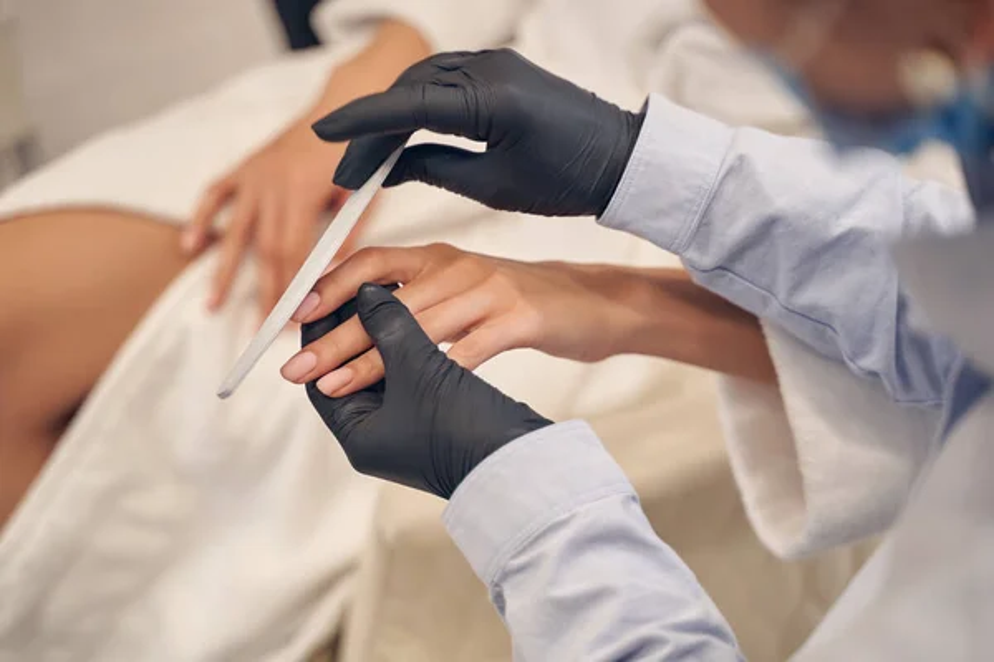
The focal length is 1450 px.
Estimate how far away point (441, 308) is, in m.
0.826
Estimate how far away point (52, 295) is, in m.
0.976
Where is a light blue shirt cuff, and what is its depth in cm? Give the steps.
Location: (529, 492)
Edges: (454, 540), (602, 446)
Span in pixels = √((602 − 454)² + (540 − 446)²) = 175 px
Physical span ≈ 8.7 cm
Depth = focal length × physical span / span in pixels = 1450 × 8.7 / 175 = 72.1 cm
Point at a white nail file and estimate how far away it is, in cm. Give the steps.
Location: (307, 275)
Edges: (221, 398), (403, 146)
Span in pixels = √((403 − 221)² + (398 − 146)²) = 311 px
Physical span ≈ 16.6 cm
Depth = focal length × physical span / span in pixels = 1450 × 16.6 / 311 = 77.4 cm
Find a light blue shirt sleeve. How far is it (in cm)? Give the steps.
Location: (796, 239)
Edges: (640, 143), (958, 354)
Span in pixels = √((958 − 640)² + (354 − 143)²) = 382 px
Physical span ≈ 21.8 cm
Depth = focal length × physical span / span in pixels = 1450 × 21.8 / 382 = 82.7 cm
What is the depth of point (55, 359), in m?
0.980
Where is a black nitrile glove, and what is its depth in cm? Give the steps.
Location: (494, 113)
Edges: (322, 119), (630, 149)
Span in pixels = √((630 − 322)² + (149 − 119)²) = 309 px
Physical span ≈ 17.2 cm
Depth = focal length × physical span / span in pixels = 1450 × 17.2 / 309 = 80.7 cm
